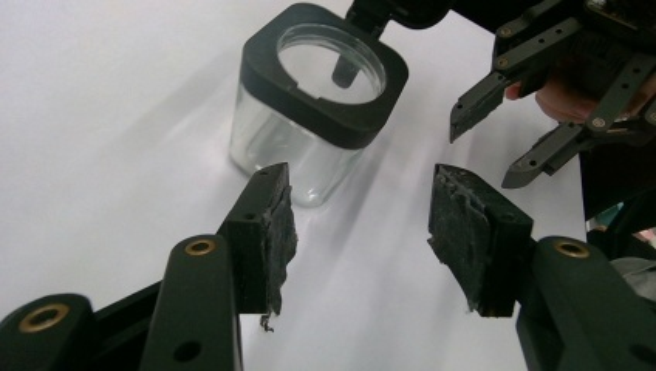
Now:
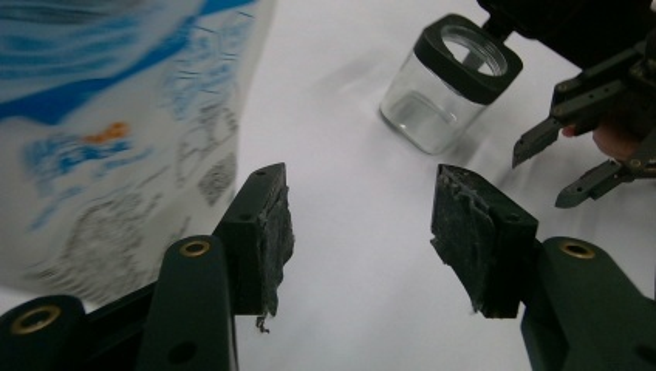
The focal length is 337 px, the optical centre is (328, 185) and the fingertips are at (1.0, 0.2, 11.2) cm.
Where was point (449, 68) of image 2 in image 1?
[295, 105]
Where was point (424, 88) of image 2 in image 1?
[280, 124]
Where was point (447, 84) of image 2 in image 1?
[301, 126]
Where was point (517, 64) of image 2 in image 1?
[400, 70]
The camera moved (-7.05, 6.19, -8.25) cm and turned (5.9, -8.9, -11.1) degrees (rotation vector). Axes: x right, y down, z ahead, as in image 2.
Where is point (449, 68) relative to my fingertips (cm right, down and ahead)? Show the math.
Same point in image 1: (295, 105)
Lens distortion: small
With the camera's turn undone = (295, 105) rotated by (-5.9, 8.9, 11.1) degrees = (360, 141)
Disparity in x = 360 − 449 = -89 px
Pixels from centre = 360 − 328 = 32 px
Depth = (focal length × move right − pixels from centre × move ahead) ÷ disparity = (337 × (-7.05) − 32 × (-8.25)) ÷ (-89) = (-2375.85 − (-264)) ÷ (-89) = -2111.85 ÷ (-89) = 23.7 cm
Right of the camera = (x − centre x) × depth ÷ focal length = (449 − 328) × 23.7 ÷ 337 = 8.5 cm
Down from the camera = (y − centre y) × depth ÷ focal length = (68 − 185) × 23.7 ÷ 337 = -8.2 cm
From the fingertips = (right, down, depth) − fingertips = (8.5, -8.2, 23.7) − (1.0, 0.2, 11.2) = (7.5, -8.4, 12.5) cm
Would closing now pinch that exact spot? no
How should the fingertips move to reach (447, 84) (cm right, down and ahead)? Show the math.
Same point in image 1: (301, 126)
Lens distortion: small
With the camera's turn undone = (301, 126) rotated by (-5.9, 8.9, 11.1) degrees = (362, 162)
Disparity in x = 362 − 447 = -85 px
Pixels from centre = 362 − 328 = 34 px
Depth = (focal length × move right − pixels from centre × move ahead) ÷ disparity = (337 × (-7.05) − 34 × (-8.25)) ÷ (-85) = (-2375.85 − (-280.5)) ÷ (-85) = -2095.35 ÷ (-85) = 24.7 cm
Right of the camera = (x − centre x) × depth ÷ focal length = (447 − 328) × 24.7 ÷ 337 = 8.7 cm
Down from the camera = (y − centre y) × depth ÷ focal length = (84 − 185) × 24.7 ÷ 337 = -7.4 cm
From the fingertips = (right, down, depth) − fingertips = (8.7, -7.4, 24.7) − (1.0, 0.2, 11.2) = (7.7, -7.6, 13.5) cm
Would closing now pinch that exact spot? no
